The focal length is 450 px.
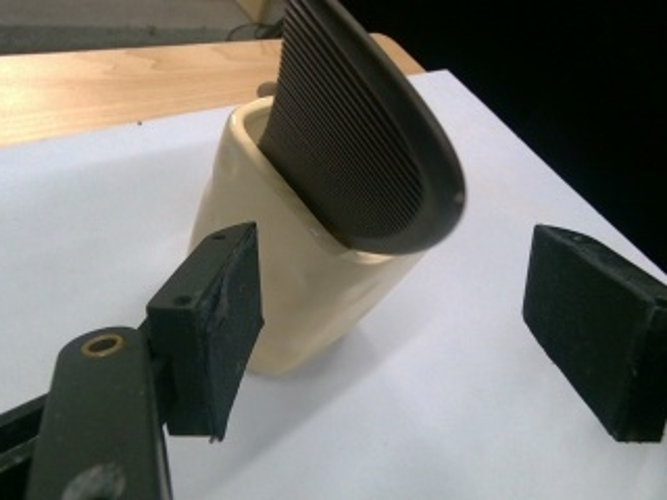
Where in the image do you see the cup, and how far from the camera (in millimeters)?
(292,303), 177 millimeters

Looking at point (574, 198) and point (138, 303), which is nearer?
point (138, 303)

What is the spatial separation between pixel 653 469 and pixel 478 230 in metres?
0.212

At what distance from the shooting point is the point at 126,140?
0.956ft

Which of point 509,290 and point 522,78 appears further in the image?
point 522,78

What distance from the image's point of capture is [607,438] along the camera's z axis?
0.998ft

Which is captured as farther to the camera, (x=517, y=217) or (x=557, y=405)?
(x=517, y=217)

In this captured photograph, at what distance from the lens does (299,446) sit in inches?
8.67

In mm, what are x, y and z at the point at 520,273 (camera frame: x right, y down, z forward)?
(157, 20, 376)

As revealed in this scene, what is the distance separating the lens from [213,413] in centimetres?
7.6

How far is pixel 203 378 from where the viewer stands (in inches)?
2.90

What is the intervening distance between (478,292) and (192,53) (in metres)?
0.324

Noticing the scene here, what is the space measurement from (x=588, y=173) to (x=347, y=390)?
102.4 centimetres

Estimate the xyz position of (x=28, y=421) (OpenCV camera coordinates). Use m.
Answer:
(-0.042, 0.024, 0.063)

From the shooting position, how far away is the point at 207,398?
7.5 cm

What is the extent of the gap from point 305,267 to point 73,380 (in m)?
0.103

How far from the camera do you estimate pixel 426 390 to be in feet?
0.884

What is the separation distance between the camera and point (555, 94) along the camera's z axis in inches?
41.08
